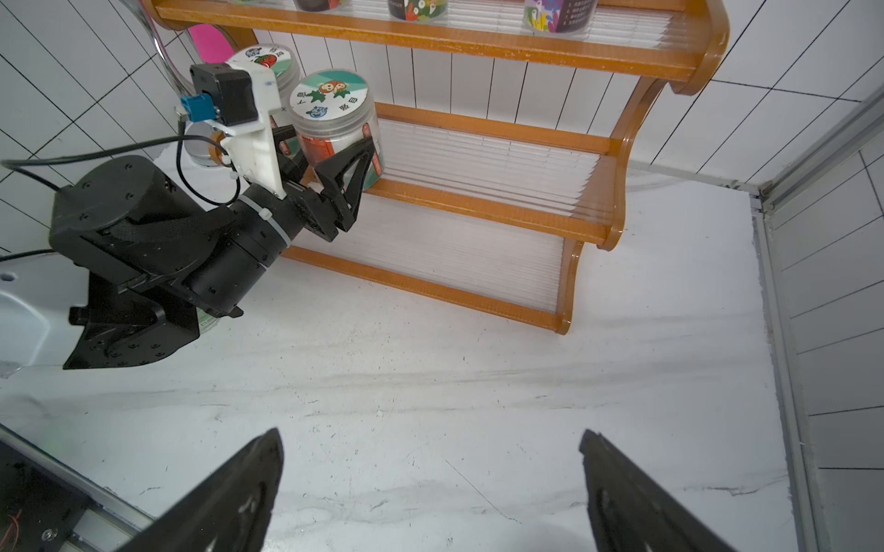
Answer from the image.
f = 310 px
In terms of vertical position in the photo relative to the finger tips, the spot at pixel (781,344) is further up.
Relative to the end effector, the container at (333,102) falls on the left.
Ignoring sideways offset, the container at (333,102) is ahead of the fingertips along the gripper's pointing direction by 0.27 meters.
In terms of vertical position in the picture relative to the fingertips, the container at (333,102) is further up.
